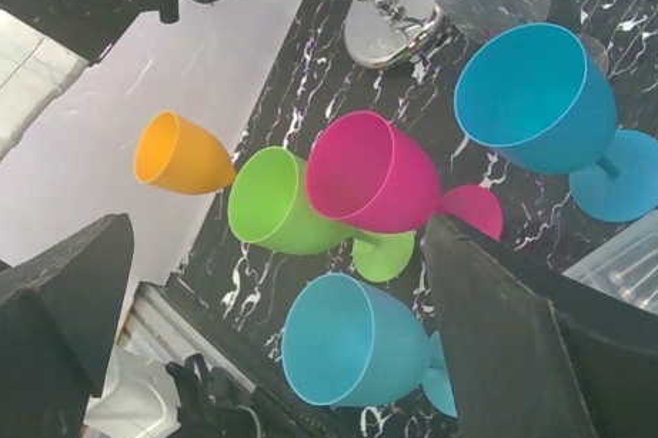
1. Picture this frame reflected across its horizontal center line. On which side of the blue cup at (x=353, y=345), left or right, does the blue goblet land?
Right.
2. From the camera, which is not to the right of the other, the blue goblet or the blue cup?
The blue cup.
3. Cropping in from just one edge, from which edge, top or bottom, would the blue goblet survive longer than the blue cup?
Bottom.
